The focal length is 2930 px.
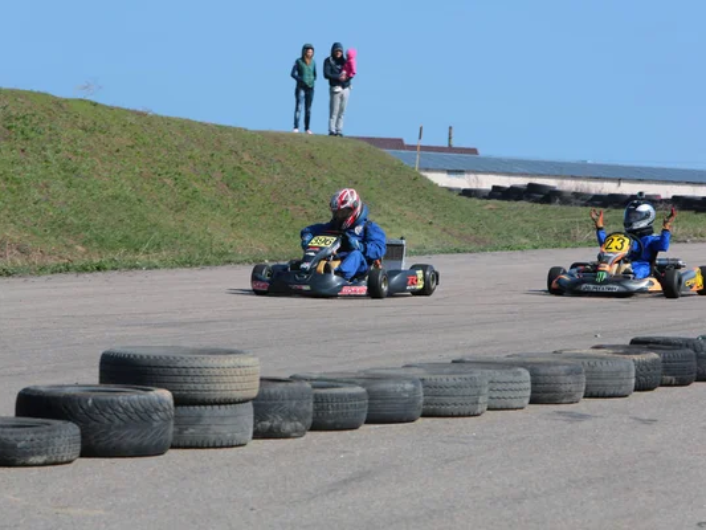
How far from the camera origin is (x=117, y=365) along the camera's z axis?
45.0 ft

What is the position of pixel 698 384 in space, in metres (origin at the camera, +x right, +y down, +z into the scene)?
(2.24, 0.78, 18.95)

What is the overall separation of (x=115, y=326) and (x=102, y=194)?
1027 inches

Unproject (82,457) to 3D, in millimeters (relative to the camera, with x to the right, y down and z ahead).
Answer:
(-1157, 825, 12532)

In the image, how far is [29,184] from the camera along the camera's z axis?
48.3 metres

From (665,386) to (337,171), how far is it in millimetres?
46723

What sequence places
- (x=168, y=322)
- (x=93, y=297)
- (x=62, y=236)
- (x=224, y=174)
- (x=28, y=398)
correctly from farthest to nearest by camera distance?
(x=224, y=174)
(x=62, y=236)
(x=93, y=297)
(x=168, y=322)
(x=28, y=398)

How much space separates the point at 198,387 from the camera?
1304cm

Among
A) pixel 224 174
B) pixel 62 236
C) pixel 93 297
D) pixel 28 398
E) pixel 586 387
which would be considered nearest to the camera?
pixel 28 398

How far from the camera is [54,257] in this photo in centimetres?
4228

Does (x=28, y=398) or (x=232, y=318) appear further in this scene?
(x=232, y=318)

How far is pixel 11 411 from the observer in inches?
574

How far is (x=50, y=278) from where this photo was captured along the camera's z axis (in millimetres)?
35813

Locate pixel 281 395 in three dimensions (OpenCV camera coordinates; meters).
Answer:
(-0.34, 0.61, 13.71)

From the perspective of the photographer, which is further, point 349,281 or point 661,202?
point 661,202

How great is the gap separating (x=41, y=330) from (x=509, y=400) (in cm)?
772

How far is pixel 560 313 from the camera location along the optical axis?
97.8ft

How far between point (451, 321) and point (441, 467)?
1451 cm

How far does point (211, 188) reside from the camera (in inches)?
2223

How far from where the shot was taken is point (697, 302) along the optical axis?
33718 millimetres

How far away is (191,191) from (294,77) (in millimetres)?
4665

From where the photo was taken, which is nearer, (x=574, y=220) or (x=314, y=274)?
(x=314, y=274)

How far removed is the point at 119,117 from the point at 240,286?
2480 cm
